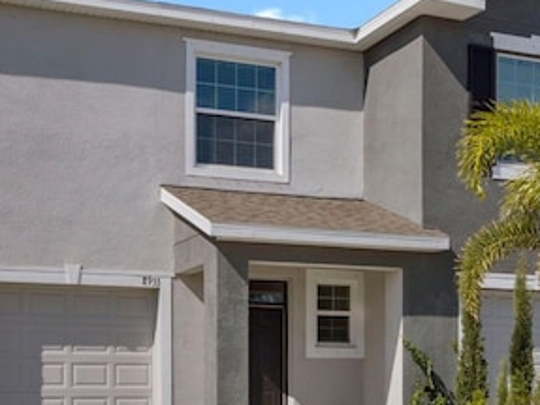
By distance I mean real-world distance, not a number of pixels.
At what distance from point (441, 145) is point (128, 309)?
5.14 meters

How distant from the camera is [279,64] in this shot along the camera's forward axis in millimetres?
14757

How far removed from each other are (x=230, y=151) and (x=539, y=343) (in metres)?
5.70

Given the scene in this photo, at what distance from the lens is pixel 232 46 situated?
1439 cm

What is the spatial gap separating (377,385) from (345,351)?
0.71 metres

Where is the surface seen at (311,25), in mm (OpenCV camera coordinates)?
(618, -2686, 14768)

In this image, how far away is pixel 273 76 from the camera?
1483cm

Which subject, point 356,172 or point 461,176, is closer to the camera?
point 461,176

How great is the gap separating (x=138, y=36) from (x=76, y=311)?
4063mm

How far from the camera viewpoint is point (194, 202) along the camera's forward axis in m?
13.1

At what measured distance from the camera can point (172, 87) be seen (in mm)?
13963

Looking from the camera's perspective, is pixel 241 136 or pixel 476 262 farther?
pixel 241 136

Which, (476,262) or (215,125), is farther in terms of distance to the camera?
(215,125)

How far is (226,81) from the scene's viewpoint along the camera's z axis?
14.5 meters

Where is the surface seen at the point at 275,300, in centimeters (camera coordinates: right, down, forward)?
(8, 148, 1430)

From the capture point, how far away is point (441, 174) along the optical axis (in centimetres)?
1412

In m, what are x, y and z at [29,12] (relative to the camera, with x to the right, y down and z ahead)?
(-3.34, -2.63, 13.16)

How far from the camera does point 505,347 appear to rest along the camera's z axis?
579 inches

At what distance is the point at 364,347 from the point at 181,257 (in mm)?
3323

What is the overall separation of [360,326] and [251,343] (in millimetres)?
1799

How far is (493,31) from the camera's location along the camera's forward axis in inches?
585
